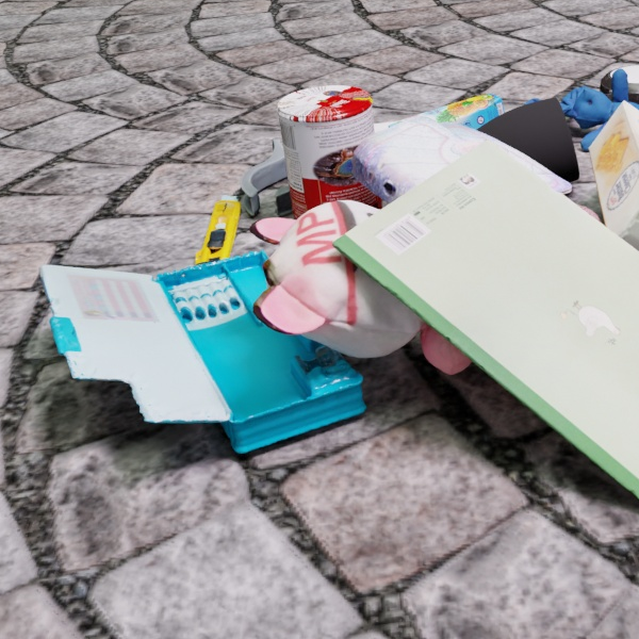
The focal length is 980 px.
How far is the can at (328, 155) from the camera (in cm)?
90.6
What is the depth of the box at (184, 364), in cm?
69.4
